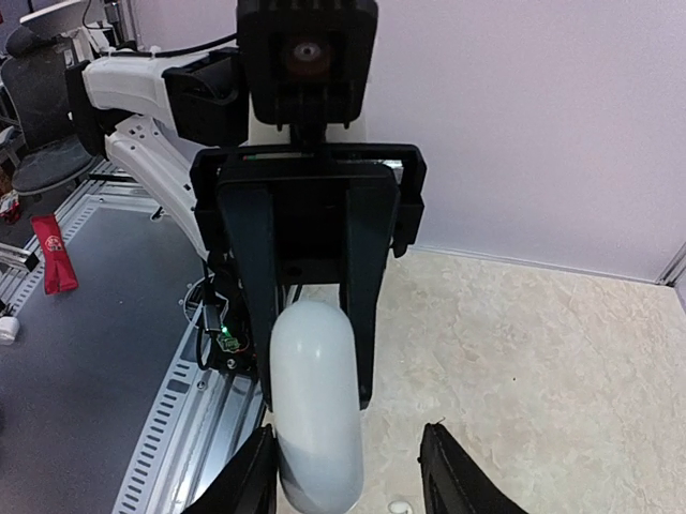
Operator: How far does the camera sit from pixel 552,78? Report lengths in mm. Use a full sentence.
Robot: The z-distance from the camera to pixel 552,78 is 383 millimeters.
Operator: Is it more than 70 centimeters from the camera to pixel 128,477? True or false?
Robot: false
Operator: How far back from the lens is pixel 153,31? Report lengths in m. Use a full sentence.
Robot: Pixel 153,31 is at a depth of 0.42 meters.
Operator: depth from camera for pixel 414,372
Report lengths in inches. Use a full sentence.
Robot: Pixel 414,372 lies at roughly 17 inches from the camera.
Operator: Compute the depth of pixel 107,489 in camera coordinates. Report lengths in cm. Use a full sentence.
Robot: Looking through the camera, pixel 107,489 is about 29 centimeters away.
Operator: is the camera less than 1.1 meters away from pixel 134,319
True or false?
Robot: true
